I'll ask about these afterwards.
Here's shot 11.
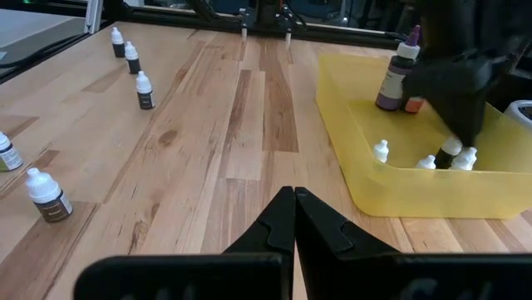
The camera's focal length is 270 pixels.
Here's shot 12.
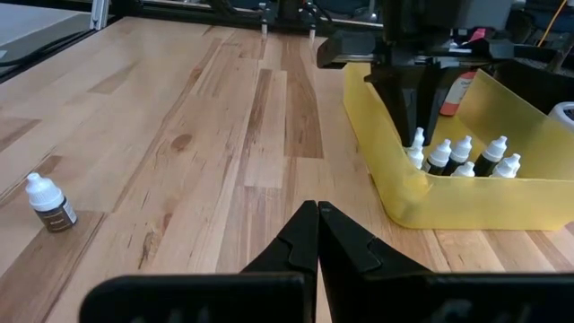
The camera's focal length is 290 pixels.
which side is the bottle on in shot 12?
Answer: Left.
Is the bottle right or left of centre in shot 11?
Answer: Left.
